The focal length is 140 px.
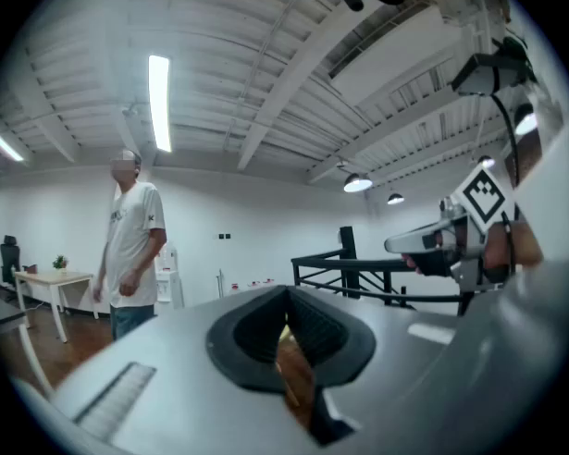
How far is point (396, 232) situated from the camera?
4425 millimetres

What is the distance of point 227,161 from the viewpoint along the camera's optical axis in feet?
7.707

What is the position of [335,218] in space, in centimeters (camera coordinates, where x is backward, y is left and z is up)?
(-382.5, -145.2, 24.6)

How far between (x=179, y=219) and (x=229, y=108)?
1792 millimetres

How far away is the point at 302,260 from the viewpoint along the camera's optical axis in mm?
1350

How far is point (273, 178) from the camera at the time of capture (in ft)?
9.429

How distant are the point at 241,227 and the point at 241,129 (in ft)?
5.350

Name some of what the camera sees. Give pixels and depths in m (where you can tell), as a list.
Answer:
- black railing [355, 265]: 0.880 m
- ceiling strip light [159, 99]
- person [134, 256]
- light wooden table [45, 278]

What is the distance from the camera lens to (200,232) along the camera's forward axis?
2.052 meters

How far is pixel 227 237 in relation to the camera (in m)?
2.280

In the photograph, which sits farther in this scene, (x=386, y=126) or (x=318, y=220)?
(x=318, y=220)

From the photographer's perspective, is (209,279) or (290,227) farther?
(290,227)

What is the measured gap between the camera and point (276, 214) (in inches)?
111.35

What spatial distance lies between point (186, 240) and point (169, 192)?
0.837 meters

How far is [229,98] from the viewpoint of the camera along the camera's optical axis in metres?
1.228

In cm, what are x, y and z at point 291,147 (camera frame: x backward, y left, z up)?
(-240.3, -14.5, 152.3)

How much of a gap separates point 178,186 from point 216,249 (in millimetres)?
1239

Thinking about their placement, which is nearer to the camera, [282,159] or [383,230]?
[282,159]
